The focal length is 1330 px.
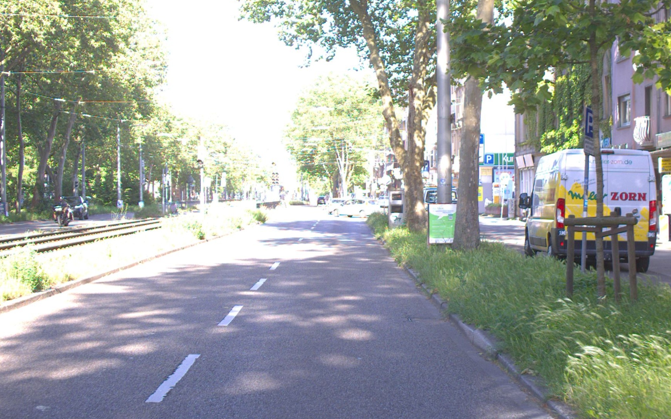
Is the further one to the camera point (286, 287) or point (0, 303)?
point (286, 287)

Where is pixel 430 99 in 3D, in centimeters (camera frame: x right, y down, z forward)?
(302, -347, 4224)

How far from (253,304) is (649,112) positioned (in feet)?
125

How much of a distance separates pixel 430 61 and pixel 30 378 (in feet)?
106

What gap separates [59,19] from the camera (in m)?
63.0

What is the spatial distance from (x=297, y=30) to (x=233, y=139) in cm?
1245

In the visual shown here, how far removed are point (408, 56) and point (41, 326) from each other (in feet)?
106

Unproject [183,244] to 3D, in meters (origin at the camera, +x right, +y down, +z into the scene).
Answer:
(-3.94, 0.90, 34.41)

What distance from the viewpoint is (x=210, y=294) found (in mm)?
19964

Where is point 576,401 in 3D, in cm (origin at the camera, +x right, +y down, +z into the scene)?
(166, 132, 916)

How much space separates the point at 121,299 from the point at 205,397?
9196 mm

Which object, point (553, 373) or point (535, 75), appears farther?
point (535, 75)

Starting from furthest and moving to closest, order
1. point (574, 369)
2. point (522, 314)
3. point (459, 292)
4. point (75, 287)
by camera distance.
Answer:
point (75, 287), point (459, 292), point (522, 314), point (574, 369)

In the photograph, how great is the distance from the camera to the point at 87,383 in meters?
10.7

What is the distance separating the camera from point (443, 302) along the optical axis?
19270mm

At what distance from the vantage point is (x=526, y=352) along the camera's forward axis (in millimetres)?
11467

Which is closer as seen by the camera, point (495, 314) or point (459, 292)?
point (495, 314)

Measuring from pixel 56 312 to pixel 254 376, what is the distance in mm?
6460

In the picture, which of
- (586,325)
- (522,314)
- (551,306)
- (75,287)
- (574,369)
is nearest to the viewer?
(574,369)

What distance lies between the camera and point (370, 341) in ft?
45.0

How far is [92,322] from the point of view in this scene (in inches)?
610

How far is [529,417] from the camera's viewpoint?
920cm

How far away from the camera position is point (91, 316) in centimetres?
1632
